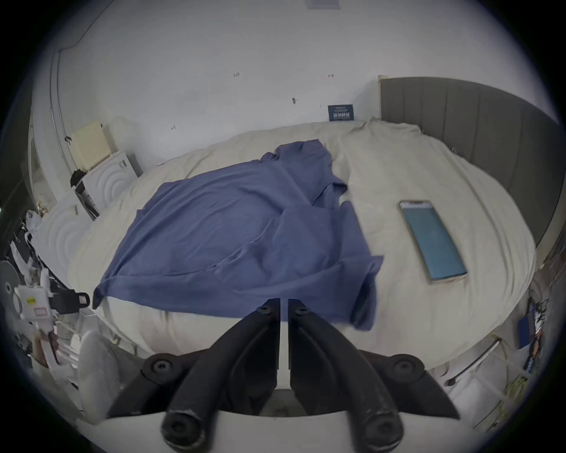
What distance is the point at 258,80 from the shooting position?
2.703 feet

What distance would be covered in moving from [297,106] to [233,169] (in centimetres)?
82.2

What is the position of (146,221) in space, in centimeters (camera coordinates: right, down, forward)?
(-39.4, -1.6, 38.2)

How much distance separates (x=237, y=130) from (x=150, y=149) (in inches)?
36.56

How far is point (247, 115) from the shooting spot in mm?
994

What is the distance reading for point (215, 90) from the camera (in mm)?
860

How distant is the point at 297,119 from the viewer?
1.002 metres

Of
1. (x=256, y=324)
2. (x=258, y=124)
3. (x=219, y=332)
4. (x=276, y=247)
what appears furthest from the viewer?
(x=258, y=124)

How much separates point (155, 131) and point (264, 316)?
171.2cm

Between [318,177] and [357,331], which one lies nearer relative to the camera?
[357,331]

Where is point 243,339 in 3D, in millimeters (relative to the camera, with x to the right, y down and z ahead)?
(-17, 50, 62)

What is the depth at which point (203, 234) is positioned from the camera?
299 millimetres

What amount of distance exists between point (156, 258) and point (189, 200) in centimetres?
17.9

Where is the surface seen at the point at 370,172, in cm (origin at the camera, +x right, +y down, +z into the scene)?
(20.4, -12.7, 34.5)

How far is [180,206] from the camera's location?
1.248 feet

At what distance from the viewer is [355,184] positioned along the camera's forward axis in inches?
12.60

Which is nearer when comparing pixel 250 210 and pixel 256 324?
pixel 256 324

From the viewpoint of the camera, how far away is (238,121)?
3.347ft

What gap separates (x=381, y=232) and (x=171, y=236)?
405 millimetres

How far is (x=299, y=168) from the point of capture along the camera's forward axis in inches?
15.93

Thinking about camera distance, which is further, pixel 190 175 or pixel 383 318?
pixel 190 175

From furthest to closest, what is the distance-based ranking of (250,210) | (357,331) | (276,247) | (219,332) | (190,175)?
(190,175), (250,210), (276,247), (219,332), (357,331)

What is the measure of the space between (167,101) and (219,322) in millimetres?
1552
